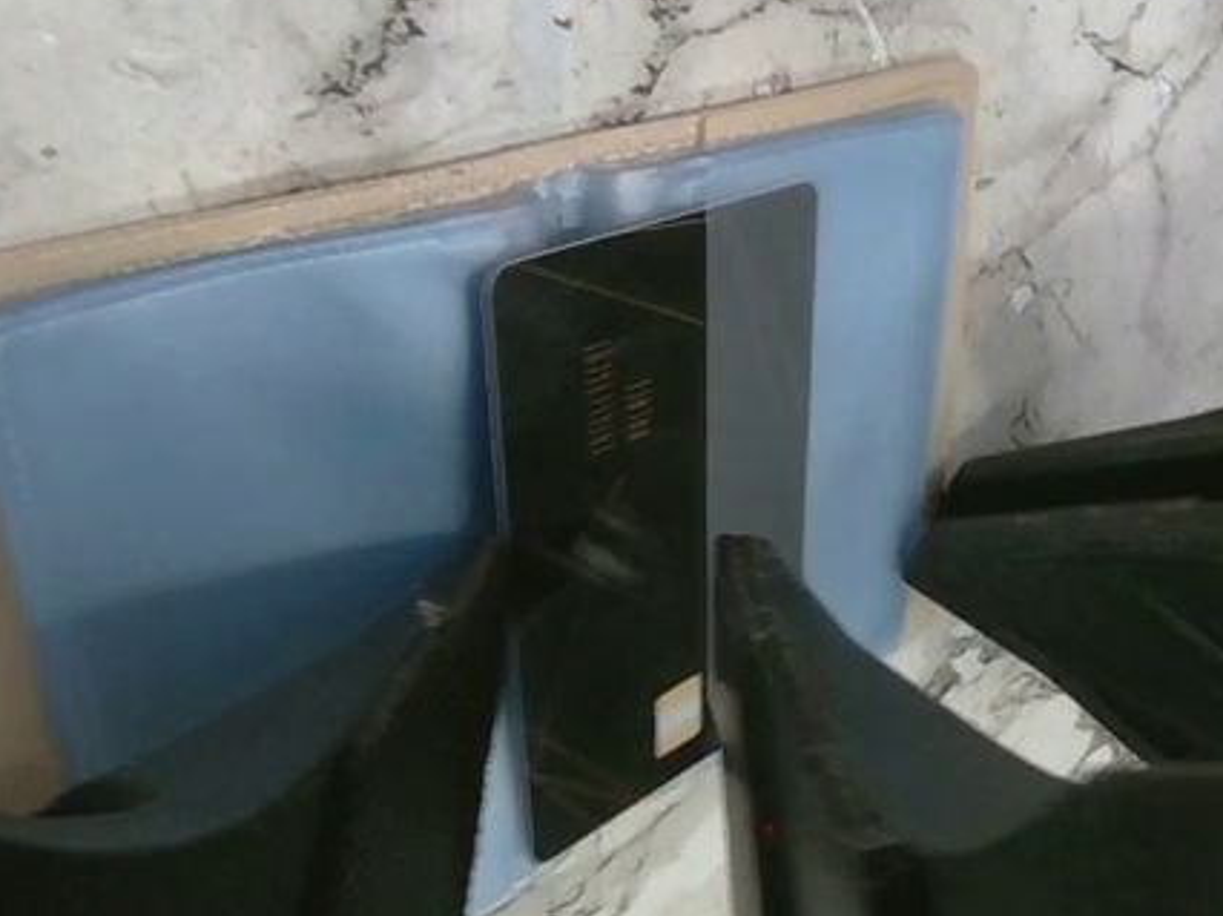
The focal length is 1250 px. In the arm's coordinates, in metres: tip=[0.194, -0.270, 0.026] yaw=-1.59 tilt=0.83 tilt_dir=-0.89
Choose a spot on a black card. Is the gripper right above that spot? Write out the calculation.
Black card: pixel (644, 320)
Where the gripper would land: (568, 539)
Gap right in the picture ≈ 0.012 m
Gap up in the picture ≈ 0.026 m
Picture right, in the arm's axes = (cos(yaw), sin(yaw)) = (cos(-1.59), sin(-1.59)) = (-0.019, -1.000)
Picture up, in the arm's axes = (-sin(yaw), cos(yaw)) = (1.000, -0.019)
Move = gap right × picture right + gap up × picture up = 0.012 × (-0.019, -1.000) + 0.026 × (1.000, -0.019) = (0.026, -0.012) m
Target = tip + move = (0.194, -0.270) + (0.026, -0.012) = (0.220, -0.282) m
Length of the move = √(0.026² + (-0.012)²) = 0.029 m
Lined up (within 0.02 m)? 0.029 ≥ 0.02, so no
